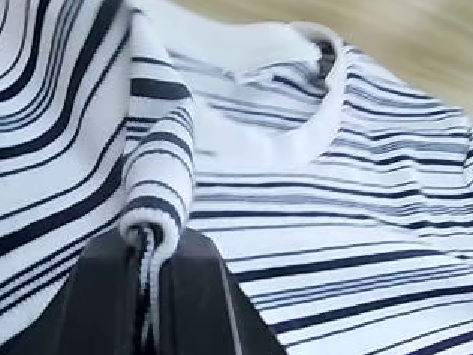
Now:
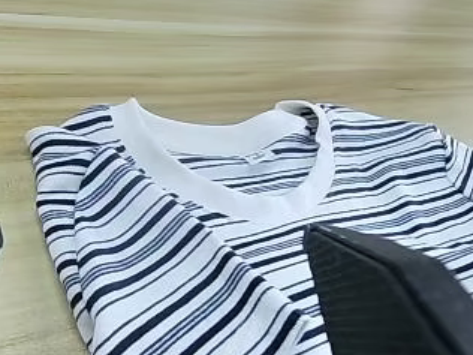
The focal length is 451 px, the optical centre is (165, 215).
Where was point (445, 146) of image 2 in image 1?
[470, 137]
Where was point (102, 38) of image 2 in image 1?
out of view
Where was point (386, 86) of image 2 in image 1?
[409, 56]
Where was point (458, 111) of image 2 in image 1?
out of view
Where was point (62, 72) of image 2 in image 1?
out of view
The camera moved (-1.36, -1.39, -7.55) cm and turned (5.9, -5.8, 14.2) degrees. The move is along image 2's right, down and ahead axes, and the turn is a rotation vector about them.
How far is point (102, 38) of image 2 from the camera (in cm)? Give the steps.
Match in image 1: out of view, so can't triangulate
Estimated depth ≈ 33.9 cm
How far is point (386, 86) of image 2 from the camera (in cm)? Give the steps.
Match in image 1: (409, 56)
Lens distortion: small
Corrected for the turn = (409, 56) rotated by (-5.9, 5.8, -14.2) degrees = (417, 38)
Parallax in y = 38 − 86 = -48 px
Pixels from centre = 38 − 215 = -177 px
Depth = (focal length × move down − pixels from centre × move ahead) ÷ parallax = (451 × (-1.39) − (-177) × (-7.55)) ÷ (-48) = (-626.89 − 1336.35) ÷ (-48) = -1963.24 ÷ (-48) = 40.9 cm
